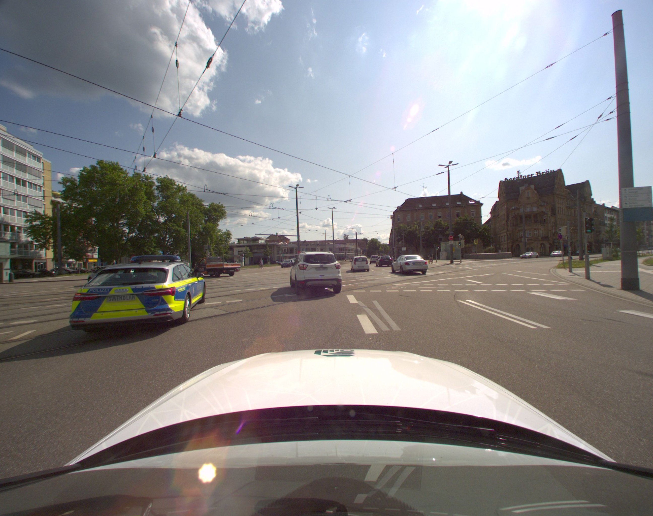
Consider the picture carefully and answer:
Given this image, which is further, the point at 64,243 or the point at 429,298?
the point at 64,243

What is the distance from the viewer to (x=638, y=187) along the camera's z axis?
9.04 m

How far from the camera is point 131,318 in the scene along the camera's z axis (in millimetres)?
4395

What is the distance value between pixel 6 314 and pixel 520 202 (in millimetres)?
96034

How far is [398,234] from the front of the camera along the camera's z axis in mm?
67849

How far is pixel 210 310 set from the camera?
7.02 metres

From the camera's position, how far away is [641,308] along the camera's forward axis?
650cm

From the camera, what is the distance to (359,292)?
9851 millimetres

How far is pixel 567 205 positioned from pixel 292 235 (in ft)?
303

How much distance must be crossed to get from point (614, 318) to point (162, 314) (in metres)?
9.71

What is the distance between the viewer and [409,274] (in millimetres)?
17979

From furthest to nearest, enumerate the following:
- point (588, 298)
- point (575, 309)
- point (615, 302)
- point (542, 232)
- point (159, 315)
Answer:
point (542, 232)
point (588, 298)
point (615, 302)
point (575, 309)
point (159, 315)

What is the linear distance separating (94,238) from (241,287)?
50.0 meters

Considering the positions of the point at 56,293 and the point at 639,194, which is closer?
the point at 639,194

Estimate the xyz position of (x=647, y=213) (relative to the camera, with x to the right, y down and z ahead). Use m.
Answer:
(11.62, -1.58, 8.97)

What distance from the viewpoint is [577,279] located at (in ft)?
41.9

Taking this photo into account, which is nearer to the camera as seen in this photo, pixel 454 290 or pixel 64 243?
pixel 454 290

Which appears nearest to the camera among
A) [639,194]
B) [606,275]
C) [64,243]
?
[639,194]

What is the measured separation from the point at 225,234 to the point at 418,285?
6294 cm

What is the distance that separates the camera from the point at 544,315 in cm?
591

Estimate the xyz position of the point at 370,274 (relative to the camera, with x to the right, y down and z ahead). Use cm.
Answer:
(311, 139, 1908)

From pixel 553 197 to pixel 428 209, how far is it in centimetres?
3946

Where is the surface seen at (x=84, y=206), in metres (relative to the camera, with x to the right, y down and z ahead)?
(-42.17, -8.43, 41.82)
